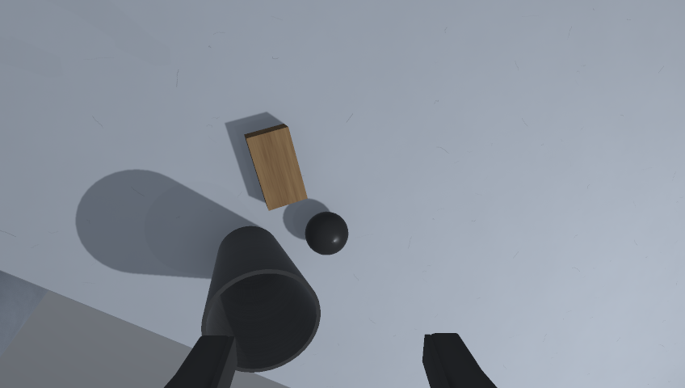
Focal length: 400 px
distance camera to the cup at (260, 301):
34.5 cm
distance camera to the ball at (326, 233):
34.5 cm
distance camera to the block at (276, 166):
33.1 cm
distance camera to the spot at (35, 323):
119.4 cm
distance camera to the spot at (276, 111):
33.9 cm
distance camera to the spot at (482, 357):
50.6 cm
